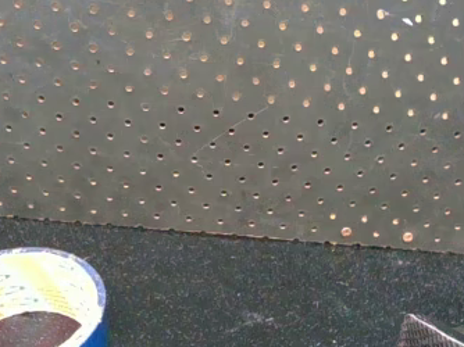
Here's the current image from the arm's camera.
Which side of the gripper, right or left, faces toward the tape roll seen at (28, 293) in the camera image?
left

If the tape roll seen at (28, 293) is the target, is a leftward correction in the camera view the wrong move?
no

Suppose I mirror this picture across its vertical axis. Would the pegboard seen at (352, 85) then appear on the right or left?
left

